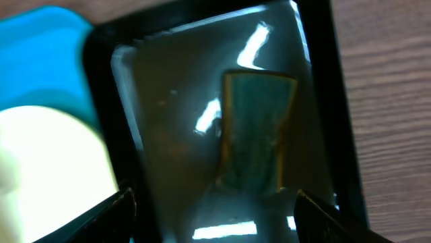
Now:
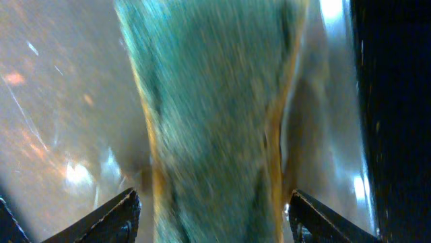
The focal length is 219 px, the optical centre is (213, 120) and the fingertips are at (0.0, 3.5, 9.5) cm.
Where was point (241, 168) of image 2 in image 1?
[265, 144]
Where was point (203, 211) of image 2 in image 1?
[247, 160]
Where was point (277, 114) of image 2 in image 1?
[281, 125]
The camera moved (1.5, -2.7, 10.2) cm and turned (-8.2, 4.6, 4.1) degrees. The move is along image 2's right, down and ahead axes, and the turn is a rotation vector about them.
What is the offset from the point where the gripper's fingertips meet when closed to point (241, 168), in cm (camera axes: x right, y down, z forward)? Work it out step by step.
Same point in image 1: (265, 144)
Lens distortion: small
With the camera's turn undone = (265, 144) rotated by (8.2, -4.6, -4.1) degrees = (247, 109)
Parallax in y = 109 - 168 = -59 px
Pixels from centre = 109 - 120 = -11 px
Depth = (focal length × move down - pixels from centre × move ahead) / parallax = (219 × (-2.7) - (-11) × 10.2) / (-59) = (-591.3 - (-112.2)) / (-59) = -479.1 / (-59) = 8.1 cm
Right of the camera = (x - centre x) × depth / focal length = (241 - 213) × 8.1 / 219 = 1.0 cm
Down from the camera = (y - centre y) × depth / focal length = (168 - 120) × 8.1 / 219 = 1.8 cm
Offset = (right, down, depth) - fingertips = (1.0, 1.8, 8.1) - (0.0, 3.5, 9.5) = (1.0, -1.7, -1.4) cm
If I closed now, would that point be between the fingertips? no
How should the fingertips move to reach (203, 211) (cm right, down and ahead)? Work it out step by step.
Same point in image 1: (247, 160)
Lens distortion: small
With the camera's turn undone = (247, 160) rotated by (8.2, -4.6, -4.1) degrees = (230, 126)
Parallax in y = 126 - 211 = -85 px
Pixels from centre = 126 - 120 = 6 px
Depth = (focal length × move down - pixels from centre × move ahead) / parallax = (219 × (-2.7) - 6 × 10.2) / (-85) = (-591.3 - 61.2) / (-85) = -652.5 / (-85) = 7.7 cm
Right of the camera = (x - centre x) × depth / focal length = (203 - 213) × 7.7 / 219 = -0.4 cm
Down from the camera = (y - centre y) × depth / focal length = (211 - 120) × 7.7 / 219 = 3.2 cm
Offset = (right, down, depth) - fingertips = (-0.4, 3.2, 7.7) - (0.0, 3.5, 9.5) = (-0.4, -0.3, -1.8) cm
If I closed now, would that point be between the fingertips? maybe
